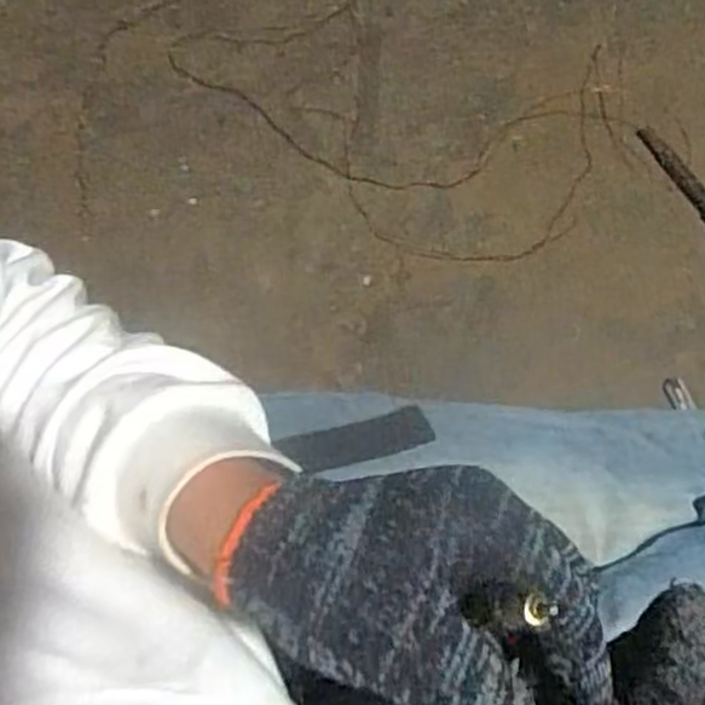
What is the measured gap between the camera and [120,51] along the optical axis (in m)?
1.060

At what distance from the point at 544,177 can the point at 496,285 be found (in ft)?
0.504

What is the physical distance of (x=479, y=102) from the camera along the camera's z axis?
97.4cm

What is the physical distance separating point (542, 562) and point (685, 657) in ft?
0.162

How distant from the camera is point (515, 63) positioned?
97.9cm

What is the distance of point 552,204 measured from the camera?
35.82 inches

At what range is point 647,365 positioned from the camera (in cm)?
84.8

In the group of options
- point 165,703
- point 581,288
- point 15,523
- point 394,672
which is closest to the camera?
point 394,672

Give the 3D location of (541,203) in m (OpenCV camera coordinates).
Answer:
(0.225, -0.178, 0.912)

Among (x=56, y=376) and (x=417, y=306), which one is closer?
(x=56, y=376)

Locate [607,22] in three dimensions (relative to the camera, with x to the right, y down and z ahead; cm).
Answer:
(34.0, -44.1, 97.2)

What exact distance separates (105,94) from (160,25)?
119mm

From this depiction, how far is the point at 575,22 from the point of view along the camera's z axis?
98.4 centimetres

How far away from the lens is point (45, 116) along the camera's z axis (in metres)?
1.049

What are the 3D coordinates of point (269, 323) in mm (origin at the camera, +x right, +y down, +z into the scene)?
(-89, -39, 928)

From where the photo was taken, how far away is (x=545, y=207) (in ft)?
2.981

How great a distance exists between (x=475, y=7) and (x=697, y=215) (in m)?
0.417

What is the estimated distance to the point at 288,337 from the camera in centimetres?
92.5

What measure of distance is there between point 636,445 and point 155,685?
0.414 meters

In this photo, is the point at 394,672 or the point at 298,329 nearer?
the point at 394,672

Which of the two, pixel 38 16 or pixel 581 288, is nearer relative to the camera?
pixel 581 288

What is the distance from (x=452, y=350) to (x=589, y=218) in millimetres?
223

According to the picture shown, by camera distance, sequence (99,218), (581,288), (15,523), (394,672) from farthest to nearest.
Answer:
(99,218) → (581,288) → (15,523) → (394,672)
